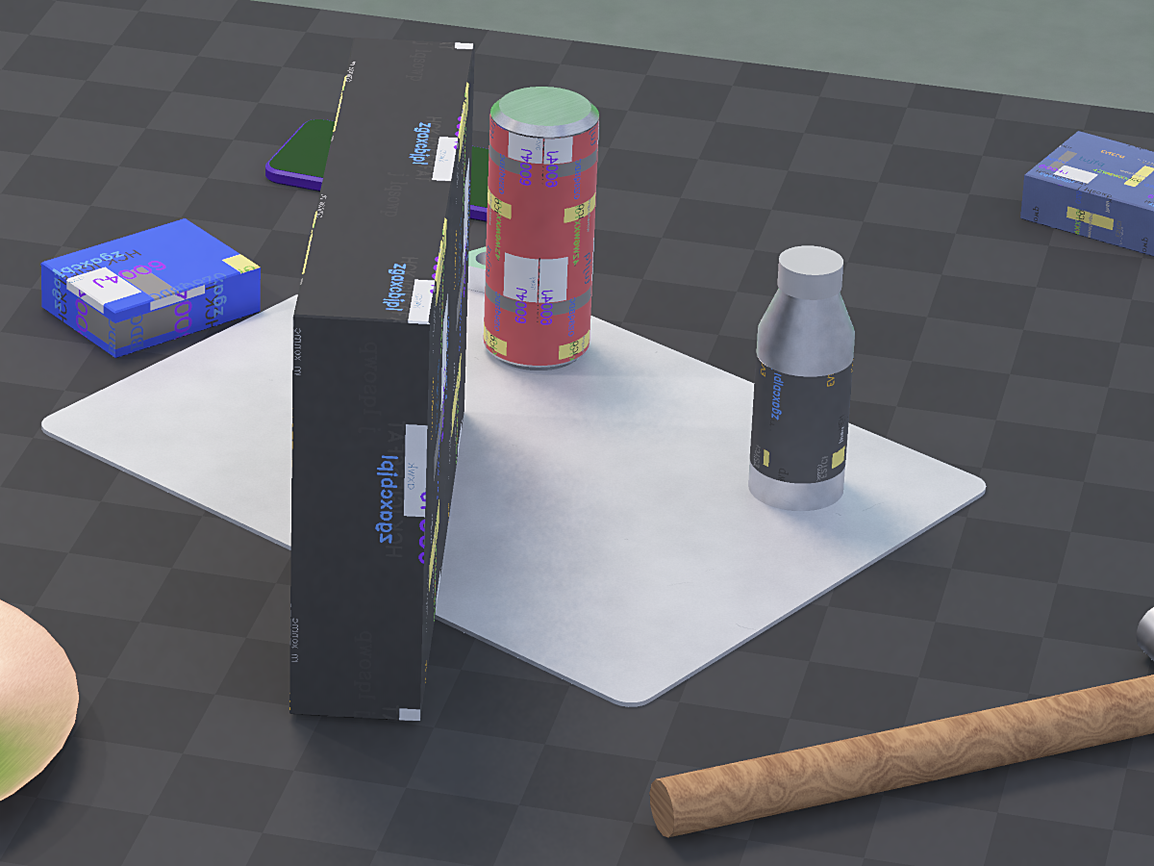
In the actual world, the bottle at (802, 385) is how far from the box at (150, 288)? roughly 36 centimetres
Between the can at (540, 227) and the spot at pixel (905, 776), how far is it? roughly 41 centimetres
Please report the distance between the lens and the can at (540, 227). roughly 232 centimetres
